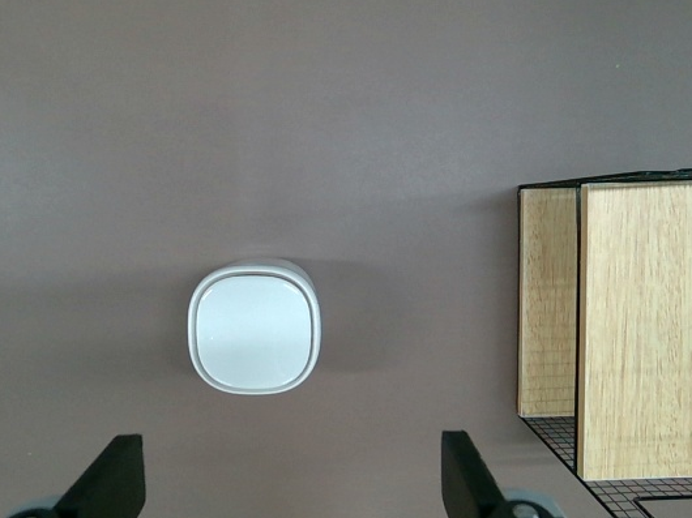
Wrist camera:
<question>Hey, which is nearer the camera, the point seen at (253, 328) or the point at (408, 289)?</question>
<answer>The point seen at (253, 328)</answer>
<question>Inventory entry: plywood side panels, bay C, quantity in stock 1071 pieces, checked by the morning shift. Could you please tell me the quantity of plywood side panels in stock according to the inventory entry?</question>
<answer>1071 pieces</answer>
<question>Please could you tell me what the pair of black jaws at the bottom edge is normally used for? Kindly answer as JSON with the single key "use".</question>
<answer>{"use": "gripping and holding objects"}</answer>
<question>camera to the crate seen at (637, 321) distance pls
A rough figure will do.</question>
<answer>49 cm</answer>
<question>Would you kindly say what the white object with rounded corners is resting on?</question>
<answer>The white object is on a plain greyish-brown surface.</answer>
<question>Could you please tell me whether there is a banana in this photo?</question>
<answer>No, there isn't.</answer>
